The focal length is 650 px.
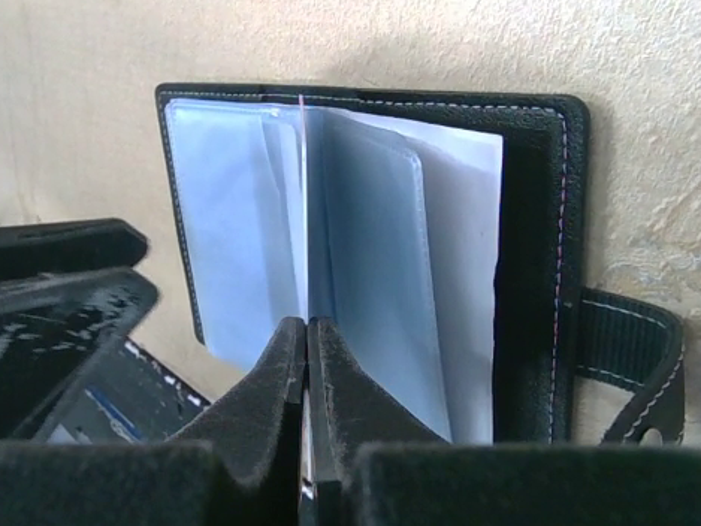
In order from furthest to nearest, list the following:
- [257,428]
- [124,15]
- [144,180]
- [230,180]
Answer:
1. [144,180]
2. [124,15]
3. [230,180]
4. [257,428]

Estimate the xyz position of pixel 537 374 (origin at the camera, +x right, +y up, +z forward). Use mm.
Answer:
(42, -25, 151)

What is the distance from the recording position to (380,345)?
0.182m

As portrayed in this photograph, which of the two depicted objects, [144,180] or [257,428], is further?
[144,180]

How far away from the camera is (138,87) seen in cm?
24.6

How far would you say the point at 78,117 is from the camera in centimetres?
29.3

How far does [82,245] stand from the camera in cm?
17.5

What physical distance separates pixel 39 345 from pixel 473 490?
0.149 m

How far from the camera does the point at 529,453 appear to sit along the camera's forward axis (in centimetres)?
3.4

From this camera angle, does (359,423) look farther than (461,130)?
No

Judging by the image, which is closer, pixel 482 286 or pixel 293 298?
pixel 482 286

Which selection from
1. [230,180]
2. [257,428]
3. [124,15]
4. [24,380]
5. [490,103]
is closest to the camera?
[257,428]

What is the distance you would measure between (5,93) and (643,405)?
35.9 centimetres

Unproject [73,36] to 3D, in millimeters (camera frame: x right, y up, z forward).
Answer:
(-119, 97, 270)

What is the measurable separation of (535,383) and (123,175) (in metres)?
0.202

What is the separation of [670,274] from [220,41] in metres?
0.146

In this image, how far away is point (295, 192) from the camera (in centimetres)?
18.6

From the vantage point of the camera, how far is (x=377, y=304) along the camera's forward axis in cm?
17.6

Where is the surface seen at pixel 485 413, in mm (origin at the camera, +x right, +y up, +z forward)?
(33, -38, 165)

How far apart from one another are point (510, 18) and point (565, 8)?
12mm

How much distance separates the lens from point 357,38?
16.4 cm

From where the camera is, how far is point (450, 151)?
14.4cm

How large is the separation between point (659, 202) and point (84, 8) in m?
0.231
